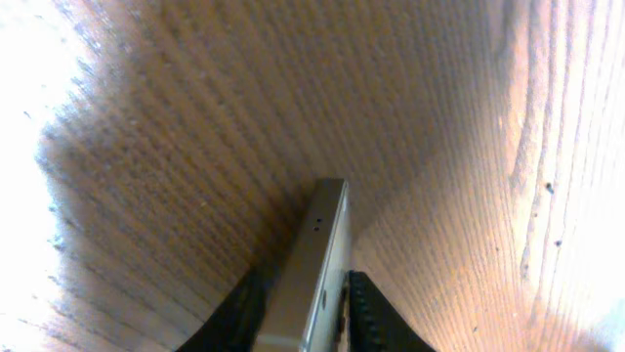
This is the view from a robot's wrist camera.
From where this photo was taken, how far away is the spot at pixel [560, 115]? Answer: approximately 13.8 cm
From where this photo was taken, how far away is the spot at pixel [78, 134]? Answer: approximately 6.1 cm
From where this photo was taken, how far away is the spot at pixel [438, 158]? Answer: approximately 11.3 cm
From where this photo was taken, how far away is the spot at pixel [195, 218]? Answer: approximately 7.9 cm
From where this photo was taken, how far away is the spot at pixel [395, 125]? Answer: approximately 9.7 cm
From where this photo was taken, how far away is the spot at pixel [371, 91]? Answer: approximately 8.8 cm
